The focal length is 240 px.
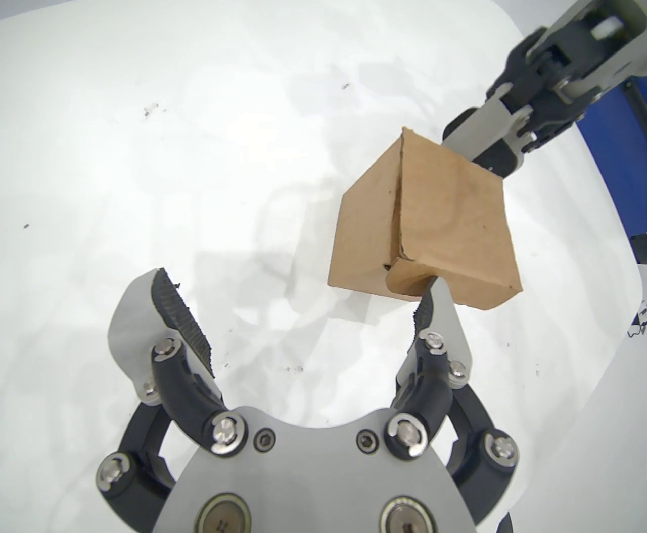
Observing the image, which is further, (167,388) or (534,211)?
(534,211)

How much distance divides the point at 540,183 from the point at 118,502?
46.5cm

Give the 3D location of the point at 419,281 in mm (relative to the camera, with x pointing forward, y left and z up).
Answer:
(120, -52, -4)

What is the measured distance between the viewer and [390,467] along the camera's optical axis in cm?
5.4

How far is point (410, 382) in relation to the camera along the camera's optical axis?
76 mm

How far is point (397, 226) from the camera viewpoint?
114mm

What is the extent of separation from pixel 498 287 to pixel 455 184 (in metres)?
0.060

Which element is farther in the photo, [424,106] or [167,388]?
[424,106]

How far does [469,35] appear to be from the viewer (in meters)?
0.316

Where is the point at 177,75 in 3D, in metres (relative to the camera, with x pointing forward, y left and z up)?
(0.182, 0.110, 0.158)

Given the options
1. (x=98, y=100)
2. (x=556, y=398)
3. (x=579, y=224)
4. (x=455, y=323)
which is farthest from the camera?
(x=579, y=224)

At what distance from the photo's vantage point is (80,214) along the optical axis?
0.147 metres

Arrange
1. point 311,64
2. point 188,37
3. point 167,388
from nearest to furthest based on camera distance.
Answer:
point 167,388, point 188,37, point 311,64

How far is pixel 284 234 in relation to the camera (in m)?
0.187

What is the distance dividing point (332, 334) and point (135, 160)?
0.623ft

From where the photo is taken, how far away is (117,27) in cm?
17.3

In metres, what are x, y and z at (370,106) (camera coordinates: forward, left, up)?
(0.236, -0.055, 0.166)

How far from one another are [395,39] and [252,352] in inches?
14.57

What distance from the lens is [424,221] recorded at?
0.116 m

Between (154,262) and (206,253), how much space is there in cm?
3.3

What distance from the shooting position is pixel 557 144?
33.9 cm

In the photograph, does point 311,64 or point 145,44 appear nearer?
point 145,44

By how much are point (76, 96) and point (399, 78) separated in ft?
0.971
